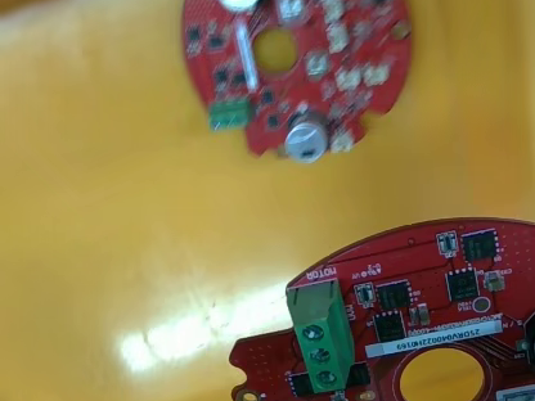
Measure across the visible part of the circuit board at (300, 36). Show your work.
Physical size ~ 9.0 cm
Endpoints: (186, 63), (407, 11)
Apparent size = sqrt((407 - 186)**2 + (63 - 11)**2) = 227 px
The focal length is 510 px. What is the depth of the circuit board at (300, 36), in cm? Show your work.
Distance = focal length * physical size / apparent size = 510 * 9.0 / 227 = 20.2 cm
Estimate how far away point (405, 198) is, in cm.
24.8
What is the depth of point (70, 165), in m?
0.225
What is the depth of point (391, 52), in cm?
20.1
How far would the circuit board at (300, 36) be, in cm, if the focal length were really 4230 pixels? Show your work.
Distance = focal length * physical size / apparent size = 4230 * 9.0 / 227 = 167.7 cm
